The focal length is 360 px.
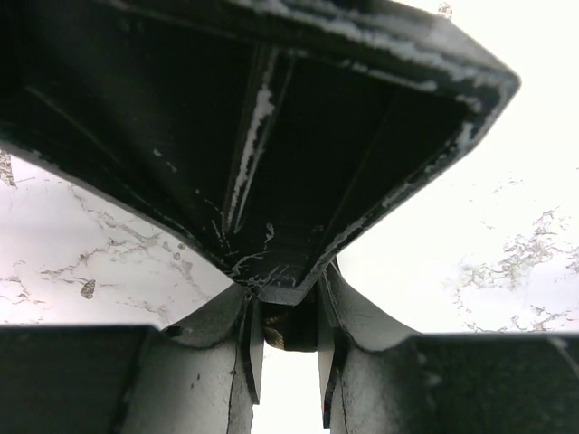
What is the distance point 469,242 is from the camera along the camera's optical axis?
16.5 centimetres

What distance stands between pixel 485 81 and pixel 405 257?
0.14 m

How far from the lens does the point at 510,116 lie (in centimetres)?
14.7

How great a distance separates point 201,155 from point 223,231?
2.1cm

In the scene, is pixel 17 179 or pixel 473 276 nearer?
pixel 17 179

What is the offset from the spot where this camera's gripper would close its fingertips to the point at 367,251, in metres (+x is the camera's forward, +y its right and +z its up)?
(0.015, 0.035, 0.003)

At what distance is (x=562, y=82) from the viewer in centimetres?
14.4

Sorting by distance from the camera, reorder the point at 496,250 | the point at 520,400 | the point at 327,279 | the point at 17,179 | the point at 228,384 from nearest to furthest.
1. the point at 520,400
2. the point at 228,384
3. the point at 327,279
4. the point at 17,179
5. the point at 496,250

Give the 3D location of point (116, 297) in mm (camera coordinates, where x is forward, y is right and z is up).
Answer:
(166, -84, -37)

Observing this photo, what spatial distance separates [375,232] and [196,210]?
110mm

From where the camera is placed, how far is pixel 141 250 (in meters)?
0.16

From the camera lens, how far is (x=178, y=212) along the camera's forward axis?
67mm

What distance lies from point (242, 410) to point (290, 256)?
0.04 metres

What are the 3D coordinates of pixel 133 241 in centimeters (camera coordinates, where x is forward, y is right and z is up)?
(15.7, -7.2, -1.0)

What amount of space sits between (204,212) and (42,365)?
0.04 metres

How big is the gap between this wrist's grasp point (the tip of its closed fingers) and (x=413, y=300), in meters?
0.07

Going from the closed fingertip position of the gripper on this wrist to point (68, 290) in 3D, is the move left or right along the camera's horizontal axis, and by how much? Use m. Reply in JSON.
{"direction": "left", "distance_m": 0.104}

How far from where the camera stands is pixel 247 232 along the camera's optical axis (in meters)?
0.07

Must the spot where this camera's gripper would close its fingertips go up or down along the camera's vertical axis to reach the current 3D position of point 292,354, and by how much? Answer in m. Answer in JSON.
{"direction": "down", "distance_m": 0.051}

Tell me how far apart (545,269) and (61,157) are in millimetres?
200

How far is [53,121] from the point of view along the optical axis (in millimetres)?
50

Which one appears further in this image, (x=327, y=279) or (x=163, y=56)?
(x=327, y=279)

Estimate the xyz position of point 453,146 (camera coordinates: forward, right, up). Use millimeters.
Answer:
(42, 19, 9)

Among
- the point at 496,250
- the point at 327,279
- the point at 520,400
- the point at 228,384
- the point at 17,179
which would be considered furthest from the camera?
the point at 496,250

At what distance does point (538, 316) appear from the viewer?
180 millimetres

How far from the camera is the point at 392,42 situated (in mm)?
34
